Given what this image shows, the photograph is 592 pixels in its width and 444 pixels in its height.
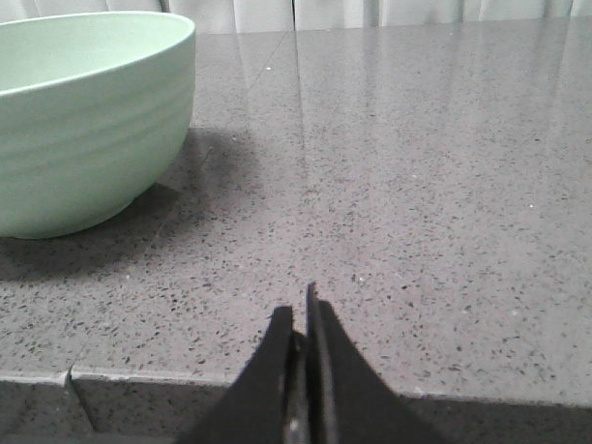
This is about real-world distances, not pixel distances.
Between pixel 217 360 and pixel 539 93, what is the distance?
14.58 inches

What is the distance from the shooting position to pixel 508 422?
0.171m

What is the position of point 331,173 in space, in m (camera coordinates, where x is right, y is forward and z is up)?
(0.024, 0.318, 0.032)

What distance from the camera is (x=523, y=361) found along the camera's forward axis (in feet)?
0.591

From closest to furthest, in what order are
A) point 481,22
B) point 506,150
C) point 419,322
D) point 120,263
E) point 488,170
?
point 419,322 < point 120,263 < point 488,170 < point 506,150 < point 481,22

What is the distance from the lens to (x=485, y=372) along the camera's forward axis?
177mm

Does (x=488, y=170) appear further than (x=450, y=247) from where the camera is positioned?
Yes

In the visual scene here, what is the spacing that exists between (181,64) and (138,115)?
37 mm

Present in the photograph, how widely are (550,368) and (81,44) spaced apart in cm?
35.4

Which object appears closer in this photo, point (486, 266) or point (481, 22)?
point (486, 266)

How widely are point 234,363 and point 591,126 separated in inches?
12.45

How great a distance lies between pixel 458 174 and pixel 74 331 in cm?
23.4

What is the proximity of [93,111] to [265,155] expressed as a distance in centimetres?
15.5

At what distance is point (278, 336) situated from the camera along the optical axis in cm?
9.6

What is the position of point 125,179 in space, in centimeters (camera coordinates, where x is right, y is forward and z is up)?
(-8.9, 24.8, 2.2)

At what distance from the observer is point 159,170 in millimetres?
271

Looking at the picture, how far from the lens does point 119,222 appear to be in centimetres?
28.4

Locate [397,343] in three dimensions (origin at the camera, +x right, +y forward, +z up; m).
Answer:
(0.040, 0.191, -0.048)

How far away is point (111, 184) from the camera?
9.62 inches

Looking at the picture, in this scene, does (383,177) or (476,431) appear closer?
(476,431)

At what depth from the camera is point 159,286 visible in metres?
0.231

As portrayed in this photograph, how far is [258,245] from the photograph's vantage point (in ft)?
0.834

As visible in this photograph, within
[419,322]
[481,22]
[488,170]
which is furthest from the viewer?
[481,22]
